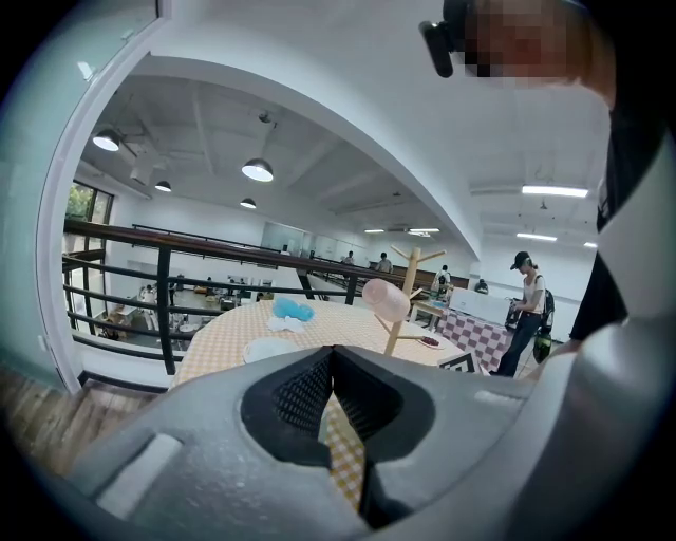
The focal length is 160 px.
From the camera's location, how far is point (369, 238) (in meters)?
6.782

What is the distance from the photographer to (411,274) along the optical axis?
1.164 feet

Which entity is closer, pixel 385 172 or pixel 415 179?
pixel 415 179

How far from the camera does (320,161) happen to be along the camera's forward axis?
3886mm

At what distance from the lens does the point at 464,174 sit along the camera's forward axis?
2.871 metres

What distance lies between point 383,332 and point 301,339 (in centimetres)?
39.1

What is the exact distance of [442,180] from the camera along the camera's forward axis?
2.123m

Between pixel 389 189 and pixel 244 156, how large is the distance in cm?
446.7

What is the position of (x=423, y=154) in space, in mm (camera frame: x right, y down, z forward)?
(1209, -1530, 1736)

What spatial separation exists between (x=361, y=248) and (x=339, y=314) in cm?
615.1

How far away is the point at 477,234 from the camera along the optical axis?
158.33 inches

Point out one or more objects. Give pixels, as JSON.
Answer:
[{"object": "person", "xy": [525, 312]}, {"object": "black railing", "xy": [158, 275]}]

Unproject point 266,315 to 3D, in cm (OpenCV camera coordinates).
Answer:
(-26.9, 19.3, 59.9)

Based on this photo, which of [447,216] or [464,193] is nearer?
[447,216]

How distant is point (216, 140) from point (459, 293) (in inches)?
230.69

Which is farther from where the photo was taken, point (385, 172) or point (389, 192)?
point (389, 192)

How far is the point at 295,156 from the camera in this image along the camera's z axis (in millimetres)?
3806

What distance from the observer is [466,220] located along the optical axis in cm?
307.0
